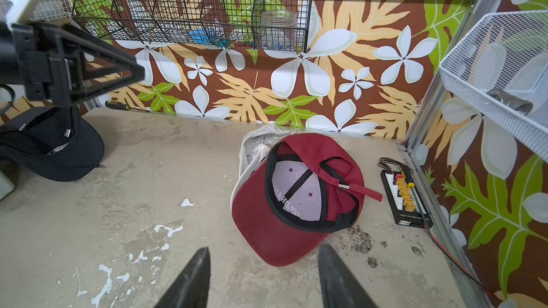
How far ahead along the tool axis is the metal buckle @ column 343, row 186 from the TCP?
(A) 42.0cm (B) 26.5cm
B

Could you tell me how far to the left or right the metal buckle @ column 343, row 186 is from the fingers?
(A) left 15.3cm (B) right 15.3cm
B

